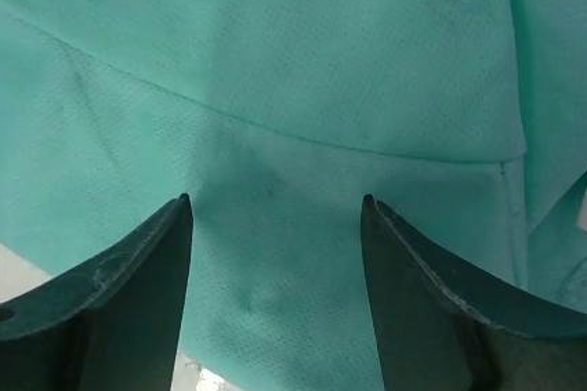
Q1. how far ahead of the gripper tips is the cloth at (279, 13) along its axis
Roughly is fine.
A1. That'd be 4 centimeters.

